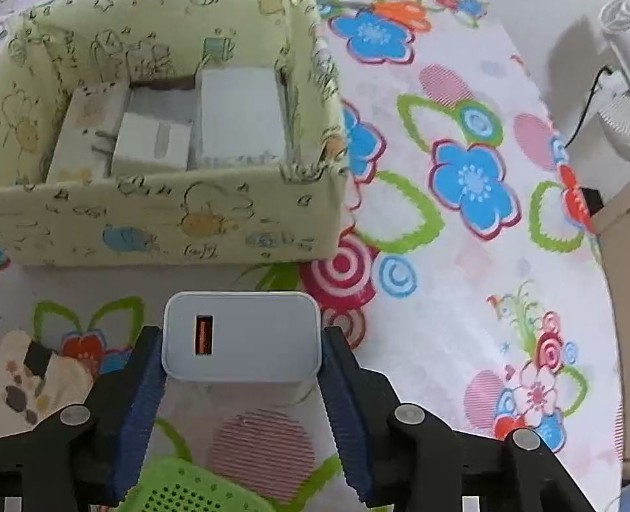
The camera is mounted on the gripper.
Find the distance between the white USB charger located at (243,338) and the camera. No need to be exact.

~115mm.

Depth reading at point (99,42)? No need to be exact.

~215mm.

camera to point (127,438) distance pls
No need to be exact.

~72mm.

What's the camera depth reading for point (296,434)? No need to be exact.

~210mm.

Estimate the real-world distance between point (130,325) and the white USB charger located at (243,338). No need to be exact.

~135mm.

How far is point (344,259) beyond point (130,325) as seen from the camera? No need to be exact.

~35mm.

Distance from point (219,310) to point (99,42)? No need to be exact.

~219mm.

